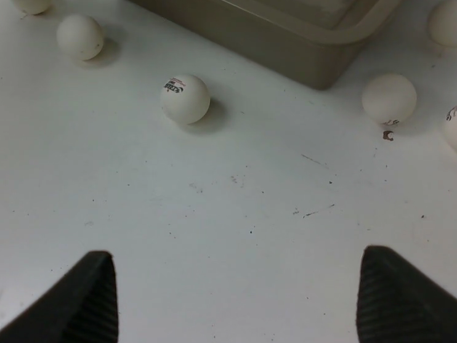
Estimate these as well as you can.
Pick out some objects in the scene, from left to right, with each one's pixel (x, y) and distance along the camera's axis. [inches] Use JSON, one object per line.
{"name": "white ping pong ball", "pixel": [80, 37], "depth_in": 18.9}
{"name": "white ping pong ball", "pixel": [185, 98], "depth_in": 17.0}
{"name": "white ping pong ball", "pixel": [389, 99], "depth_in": 16.6}

